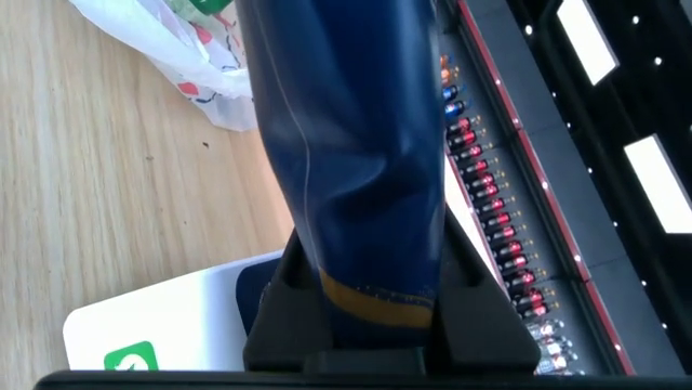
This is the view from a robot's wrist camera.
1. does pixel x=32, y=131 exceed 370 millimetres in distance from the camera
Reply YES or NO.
NO.
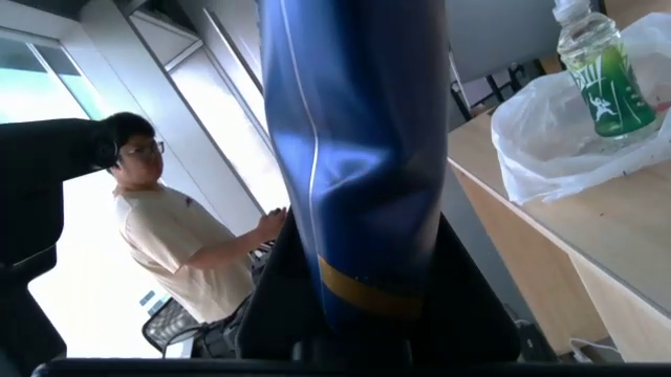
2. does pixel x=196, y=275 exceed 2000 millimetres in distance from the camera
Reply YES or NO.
NO.
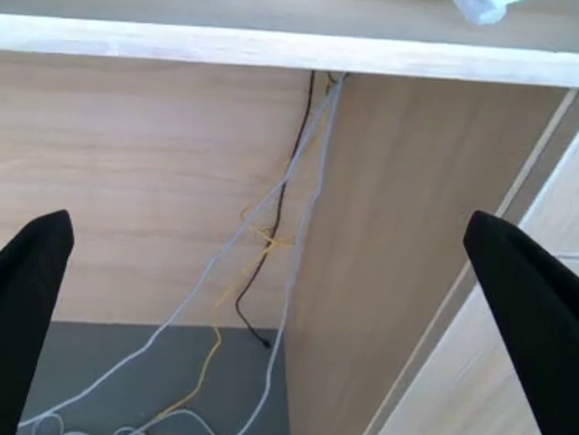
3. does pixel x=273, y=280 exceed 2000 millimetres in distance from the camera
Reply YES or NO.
NO.
